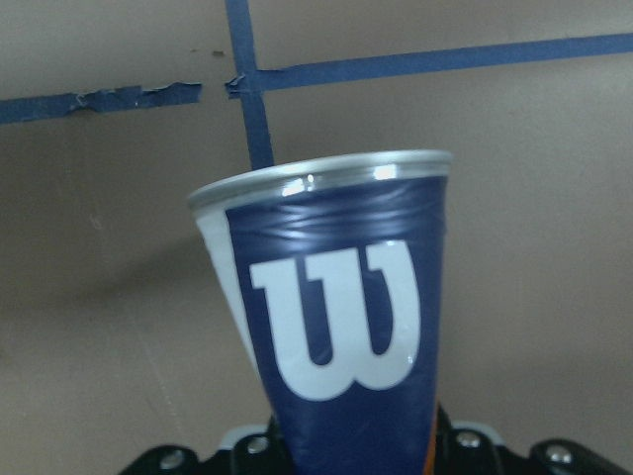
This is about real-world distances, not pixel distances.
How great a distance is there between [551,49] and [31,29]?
0.775 feet

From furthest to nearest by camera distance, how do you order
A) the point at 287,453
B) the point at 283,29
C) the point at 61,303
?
the point at 283,29 > the point at 61,303 > the point at 287,453

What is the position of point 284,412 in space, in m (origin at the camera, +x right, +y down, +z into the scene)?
(-0.010, 0.046, 0.118)

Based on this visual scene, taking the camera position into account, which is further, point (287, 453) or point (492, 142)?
point (492, 142)

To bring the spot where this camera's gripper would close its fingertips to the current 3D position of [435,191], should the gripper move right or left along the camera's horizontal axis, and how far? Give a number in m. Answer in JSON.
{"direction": "right", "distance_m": 0.023}

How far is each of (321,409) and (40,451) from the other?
0.134m

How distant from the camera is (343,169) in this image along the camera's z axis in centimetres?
12.2

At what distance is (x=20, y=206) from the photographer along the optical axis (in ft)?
0.605

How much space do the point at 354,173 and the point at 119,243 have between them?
0.379ft

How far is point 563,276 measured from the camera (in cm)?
21.4

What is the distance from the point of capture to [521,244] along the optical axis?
0.696 ft

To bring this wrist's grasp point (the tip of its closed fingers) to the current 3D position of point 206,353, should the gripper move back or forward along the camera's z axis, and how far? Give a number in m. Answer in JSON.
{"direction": "forward", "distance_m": 0.030}

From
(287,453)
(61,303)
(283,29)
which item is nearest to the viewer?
(287,453)

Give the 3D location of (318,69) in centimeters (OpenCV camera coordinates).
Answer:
(-0.2, -7.4, 20.6)

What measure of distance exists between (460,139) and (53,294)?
0.615ft

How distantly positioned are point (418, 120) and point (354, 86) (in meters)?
0.033

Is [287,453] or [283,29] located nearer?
[287,453]

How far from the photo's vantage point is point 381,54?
0.690ft

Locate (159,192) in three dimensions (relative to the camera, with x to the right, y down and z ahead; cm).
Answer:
(-6.8, -1.8, 19.2)

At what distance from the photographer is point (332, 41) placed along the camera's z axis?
0.208m

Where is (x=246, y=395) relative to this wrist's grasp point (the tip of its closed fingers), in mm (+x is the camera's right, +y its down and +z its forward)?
(-42, 7, 31)

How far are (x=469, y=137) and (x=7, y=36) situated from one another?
20.5cm

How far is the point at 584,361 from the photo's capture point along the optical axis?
21.2 cm

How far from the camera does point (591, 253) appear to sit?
217 mm

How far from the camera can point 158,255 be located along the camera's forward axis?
19.0 centimetres

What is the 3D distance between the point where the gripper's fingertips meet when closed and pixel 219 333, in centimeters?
6.5

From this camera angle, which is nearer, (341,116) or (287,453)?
(287,453)
